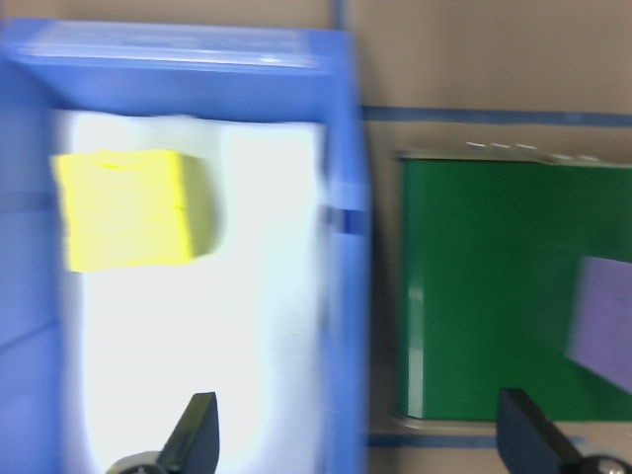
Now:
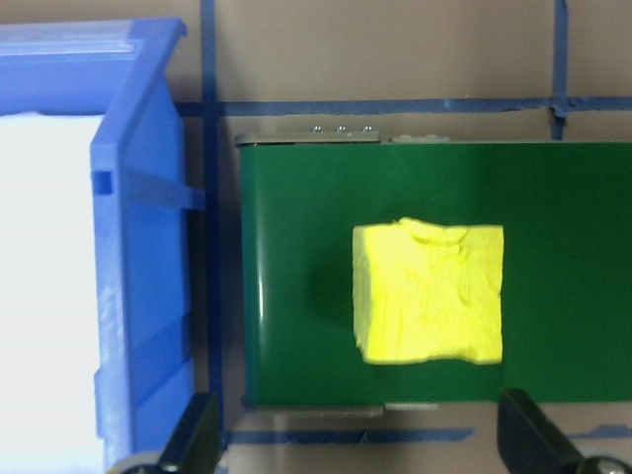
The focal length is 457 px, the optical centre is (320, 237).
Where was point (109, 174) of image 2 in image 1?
moved
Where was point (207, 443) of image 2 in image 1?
on the gripper
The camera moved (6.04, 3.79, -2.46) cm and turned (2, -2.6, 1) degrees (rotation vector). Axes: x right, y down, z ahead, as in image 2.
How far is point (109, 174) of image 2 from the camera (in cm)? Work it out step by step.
Match in image 1: it moved, so can't triangulate
Depth ≈ 21.3 cm
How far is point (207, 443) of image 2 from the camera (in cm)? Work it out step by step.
Match in image 1: it moves with the camera, so can't triangulate
Depth ≈ 12.7 cm
